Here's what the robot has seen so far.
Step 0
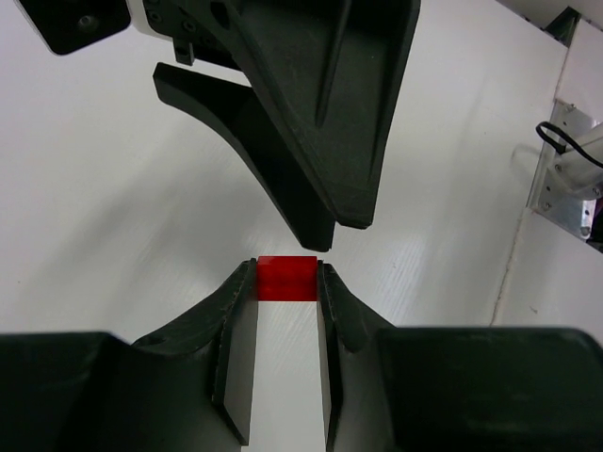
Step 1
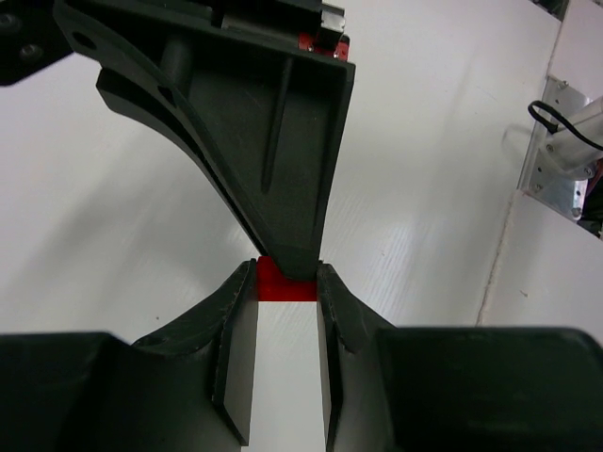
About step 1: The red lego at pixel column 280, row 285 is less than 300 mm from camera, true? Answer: yes
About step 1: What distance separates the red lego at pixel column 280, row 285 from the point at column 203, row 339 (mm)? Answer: 69
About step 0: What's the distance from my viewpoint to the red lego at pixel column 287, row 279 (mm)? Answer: 140
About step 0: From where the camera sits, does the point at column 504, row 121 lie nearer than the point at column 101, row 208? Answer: no
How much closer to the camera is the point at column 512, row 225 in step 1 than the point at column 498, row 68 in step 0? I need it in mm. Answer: 103
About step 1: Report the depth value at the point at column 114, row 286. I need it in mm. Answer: 309
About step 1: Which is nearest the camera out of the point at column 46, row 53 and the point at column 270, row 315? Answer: point at column 46, row 53
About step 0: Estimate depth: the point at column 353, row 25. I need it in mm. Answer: 124
